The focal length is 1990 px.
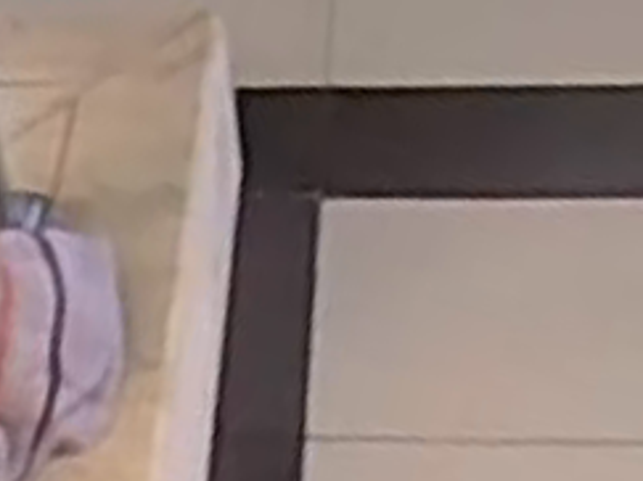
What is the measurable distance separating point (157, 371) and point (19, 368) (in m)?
0.08

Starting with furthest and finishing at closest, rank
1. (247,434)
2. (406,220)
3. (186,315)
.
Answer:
(406,220), (247,434), (186,315)

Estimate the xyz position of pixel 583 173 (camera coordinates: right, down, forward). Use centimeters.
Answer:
(15.2, -3.9, 116.1)

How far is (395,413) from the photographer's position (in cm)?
102.4

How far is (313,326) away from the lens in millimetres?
1058

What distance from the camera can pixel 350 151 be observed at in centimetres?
116.1

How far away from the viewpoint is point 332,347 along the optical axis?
1046 millimetres

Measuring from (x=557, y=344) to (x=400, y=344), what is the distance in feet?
0.27

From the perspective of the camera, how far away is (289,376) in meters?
1.03

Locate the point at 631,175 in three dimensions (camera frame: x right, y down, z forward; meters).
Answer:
(0.180, -0.038, 1.163)

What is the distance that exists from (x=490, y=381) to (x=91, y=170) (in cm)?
23.5

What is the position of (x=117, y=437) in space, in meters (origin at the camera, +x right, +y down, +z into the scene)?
(-0.088, 0.085, 0.854)

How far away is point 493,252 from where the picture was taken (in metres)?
1.12

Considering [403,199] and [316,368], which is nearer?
[316,368]

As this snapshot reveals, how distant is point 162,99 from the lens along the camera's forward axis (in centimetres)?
101.3

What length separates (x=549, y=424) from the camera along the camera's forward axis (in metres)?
1.02

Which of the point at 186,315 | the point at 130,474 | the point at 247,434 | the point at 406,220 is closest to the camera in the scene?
the point at 130,474

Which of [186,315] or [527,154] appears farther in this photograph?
[527,154]

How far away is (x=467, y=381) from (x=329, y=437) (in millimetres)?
78

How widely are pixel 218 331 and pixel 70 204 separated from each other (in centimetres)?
11.4

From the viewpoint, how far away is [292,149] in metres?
1.16

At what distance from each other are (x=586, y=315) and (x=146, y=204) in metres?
0.25

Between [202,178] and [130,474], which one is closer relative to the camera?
[130,474]
